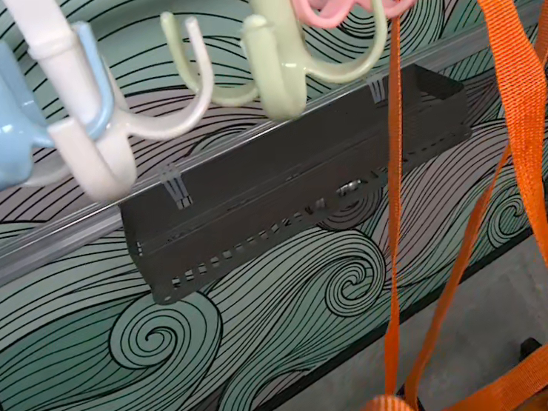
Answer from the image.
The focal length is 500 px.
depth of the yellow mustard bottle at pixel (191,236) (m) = can't see any yellow mustard bottle
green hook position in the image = (275,74)
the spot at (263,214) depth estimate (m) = 0.518
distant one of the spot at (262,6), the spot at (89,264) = spot at (89,264)
